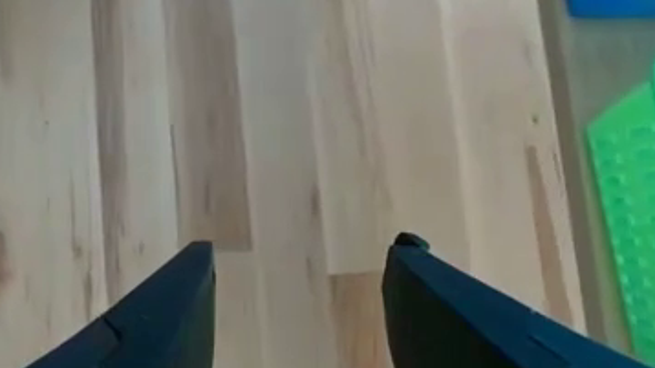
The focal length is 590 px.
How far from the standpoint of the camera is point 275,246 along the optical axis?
363 millimetres

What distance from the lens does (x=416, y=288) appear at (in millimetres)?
92

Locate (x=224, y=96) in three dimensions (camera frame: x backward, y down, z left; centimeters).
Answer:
(-36.4, -5.5, 6.5)

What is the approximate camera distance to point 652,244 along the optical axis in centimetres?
21.0

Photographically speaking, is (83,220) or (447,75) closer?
(83,220)

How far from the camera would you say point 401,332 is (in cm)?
9.8

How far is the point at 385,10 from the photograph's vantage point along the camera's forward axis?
15.43 inches

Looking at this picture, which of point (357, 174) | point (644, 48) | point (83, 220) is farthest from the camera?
point (357, 174)

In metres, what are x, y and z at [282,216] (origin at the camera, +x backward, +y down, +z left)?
(-0.366, 0.020, 0.029)

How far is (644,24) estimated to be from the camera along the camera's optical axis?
250 millimetres

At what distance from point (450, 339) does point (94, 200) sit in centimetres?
30.4

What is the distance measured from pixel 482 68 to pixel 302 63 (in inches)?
4.65

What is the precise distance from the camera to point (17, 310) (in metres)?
0.33

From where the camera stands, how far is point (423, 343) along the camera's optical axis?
0.09 m

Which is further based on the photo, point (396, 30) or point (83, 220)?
point (396, 30)

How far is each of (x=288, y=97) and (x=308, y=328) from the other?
0.14 meters

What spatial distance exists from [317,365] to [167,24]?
0.751 ft

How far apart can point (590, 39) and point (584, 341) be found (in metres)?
0.20

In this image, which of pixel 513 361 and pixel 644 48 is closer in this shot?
pixel 513 361

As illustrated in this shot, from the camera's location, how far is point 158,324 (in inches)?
2.75

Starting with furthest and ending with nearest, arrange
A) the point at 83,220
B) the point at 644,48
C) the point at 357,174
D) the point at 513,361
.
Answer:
1. the point at 357,174
2. the point at 83,220
3. the point at 644,48
4. the point at 513,361

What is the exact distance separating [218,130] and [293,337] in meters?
0.13

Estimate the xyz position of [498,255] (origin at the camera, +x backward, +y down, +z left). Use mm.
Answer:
(-392, 44, -105)
